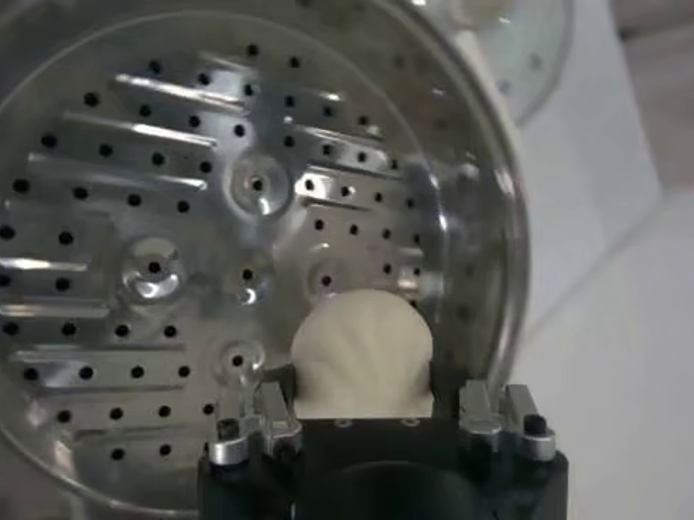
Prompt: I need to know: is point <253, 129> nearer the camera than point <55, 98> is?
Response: no

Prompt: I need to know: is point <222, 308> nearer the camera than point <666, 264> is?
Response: yes

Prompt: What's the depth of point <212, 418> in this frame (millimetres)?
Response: 273mm

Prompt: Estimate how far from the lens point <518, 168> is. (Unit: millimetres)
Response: 262mm

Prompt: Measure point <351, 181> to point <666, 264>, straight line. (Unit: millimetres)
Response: 479mm

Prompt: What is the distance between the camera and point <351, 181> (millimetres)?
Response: 298mm

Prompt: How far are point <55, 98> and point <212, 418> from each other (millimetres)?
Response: 188mm

